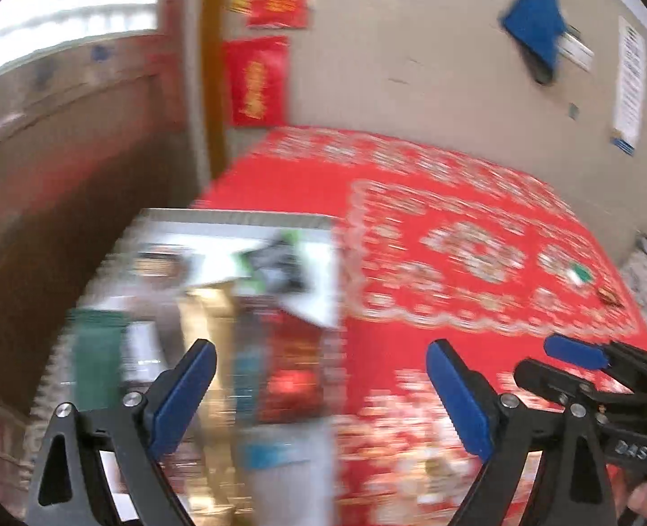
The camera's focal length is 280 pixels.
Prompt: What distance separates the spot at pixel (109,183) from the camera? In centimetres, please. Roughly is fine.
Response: 37

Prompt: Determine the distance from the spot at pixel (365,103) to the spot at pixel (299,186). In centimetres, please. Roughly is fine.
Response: 38

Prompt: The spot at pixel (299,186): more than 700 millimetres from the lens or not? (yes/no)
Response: no

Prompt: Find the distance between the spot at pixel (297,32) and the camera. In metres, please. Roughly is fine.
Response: 0.50

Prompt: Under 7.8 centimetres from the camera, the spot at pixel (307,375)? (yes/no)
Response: no

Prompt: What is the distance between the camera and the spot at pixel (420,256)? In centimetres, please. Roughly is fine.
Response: 31

